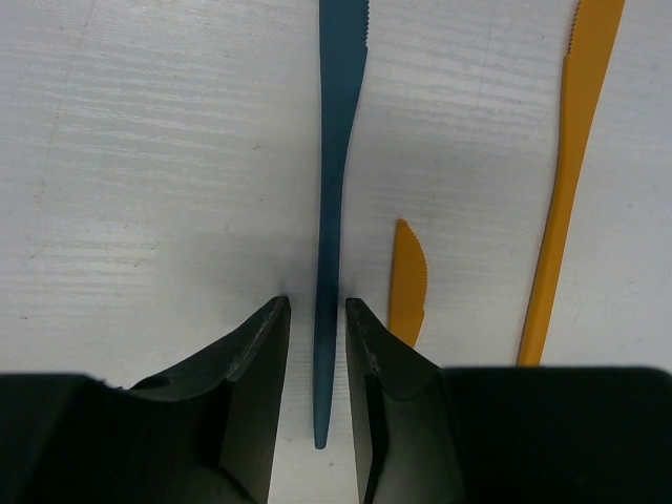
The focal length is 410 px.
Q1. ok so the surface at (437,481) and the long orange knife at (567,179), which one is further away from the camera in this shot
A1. long orange knife at (567,179)

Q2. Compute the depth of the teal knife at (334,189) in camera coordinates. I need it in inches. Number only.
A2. 5.2

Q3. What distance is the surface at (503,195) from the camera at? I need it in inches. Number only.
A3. 5.5

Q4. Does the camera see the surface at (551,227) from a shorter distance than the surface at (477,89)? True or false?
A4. false

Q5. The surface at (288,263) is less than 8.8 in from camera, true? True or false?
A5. true

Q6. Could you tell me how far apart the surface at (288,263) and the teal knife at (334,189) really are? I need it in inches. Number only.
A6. 1.2

